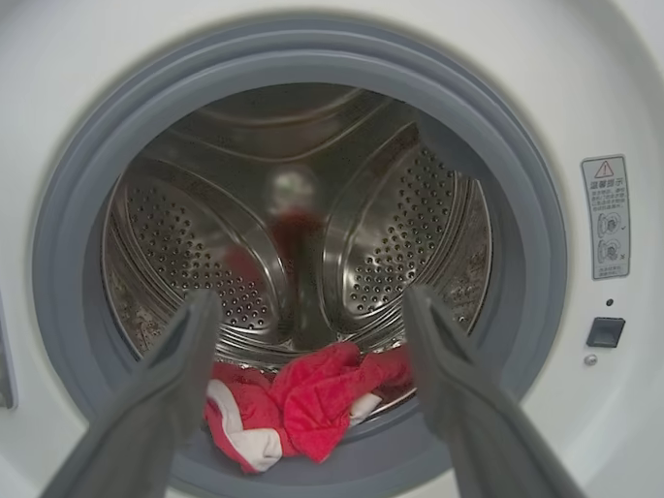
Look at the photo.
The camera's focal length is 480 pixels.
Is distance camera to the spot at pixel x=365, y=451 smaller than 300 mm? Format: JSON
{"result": false}
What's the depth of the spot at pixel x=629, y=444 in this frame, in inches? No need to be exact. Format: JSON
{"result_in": 13}
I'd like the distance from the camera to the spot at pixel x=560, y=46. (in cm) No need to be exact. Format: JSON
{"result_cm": 25}
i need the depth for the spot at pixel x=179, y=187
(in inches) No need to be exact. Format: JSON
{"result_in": 23}
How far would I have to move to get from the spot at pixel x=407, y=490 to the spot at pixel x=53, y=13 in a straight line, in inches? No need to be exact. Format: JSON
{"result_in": 15}
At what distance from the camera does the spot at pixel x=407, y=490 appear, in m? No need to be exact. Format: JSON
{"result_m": 0.36}
